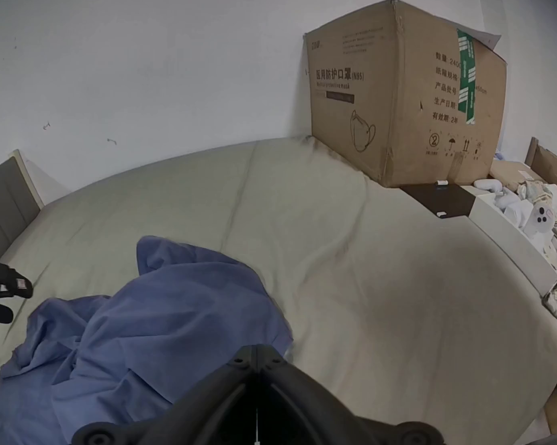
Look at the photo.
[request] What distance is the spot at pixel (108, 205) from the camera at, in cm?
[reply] 59.8 centimetres
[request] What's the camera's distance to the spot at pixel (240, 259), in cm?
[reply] 36.0 centimetres
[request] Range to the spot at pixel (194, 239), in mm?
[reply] 409 millimetres
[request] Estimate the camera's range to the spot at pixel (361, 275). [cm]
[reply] 32.1 centimetres
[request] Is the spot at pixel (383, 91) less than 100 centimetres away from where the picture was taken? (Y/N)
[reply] Y
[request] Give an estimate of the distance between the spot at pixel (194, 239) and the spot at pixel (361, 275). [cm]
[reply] 29.9 centimetres
